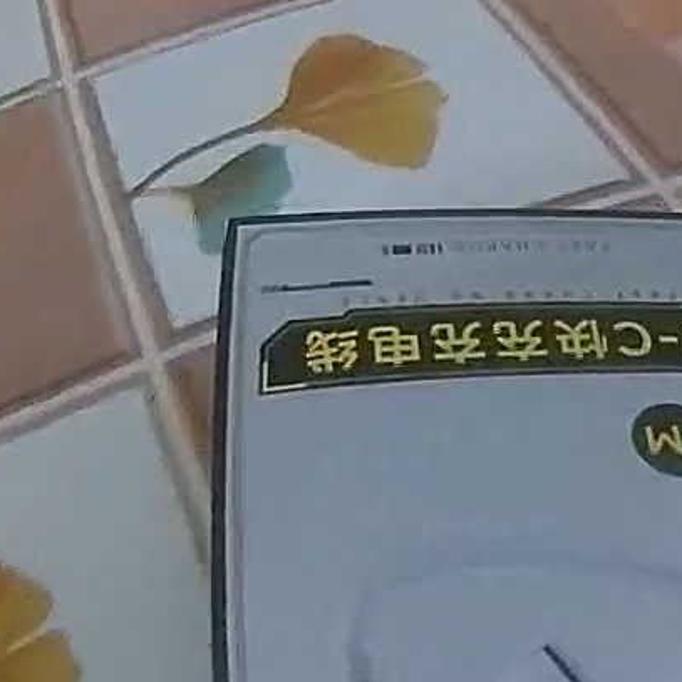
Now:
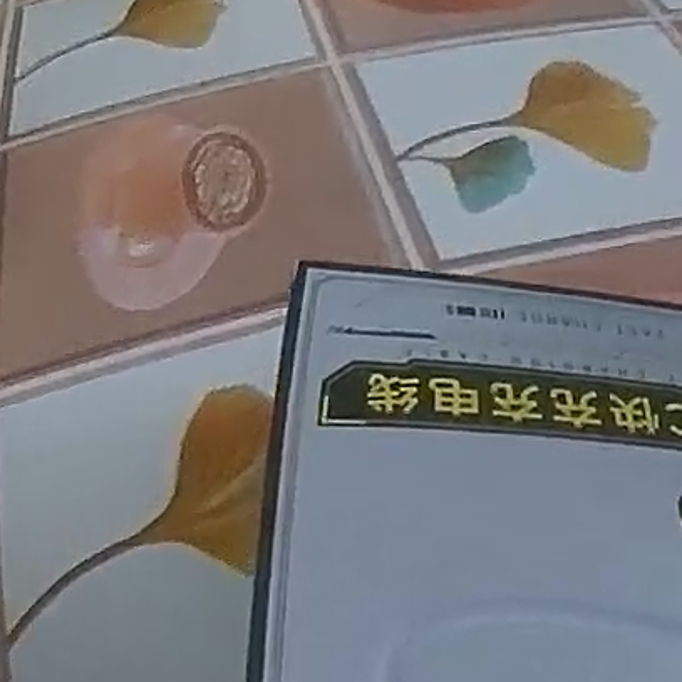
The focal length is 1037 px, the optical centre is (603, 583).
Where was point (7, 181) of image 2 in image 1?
out of view
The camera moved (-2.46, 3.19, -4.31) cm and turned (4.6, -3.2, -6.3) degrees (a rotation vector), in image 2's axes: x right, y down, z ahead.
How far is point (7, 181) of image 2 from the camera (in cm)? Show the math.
In image 1: out of view, so can't triangulate
Estimated depth ≈ 21.9 cm
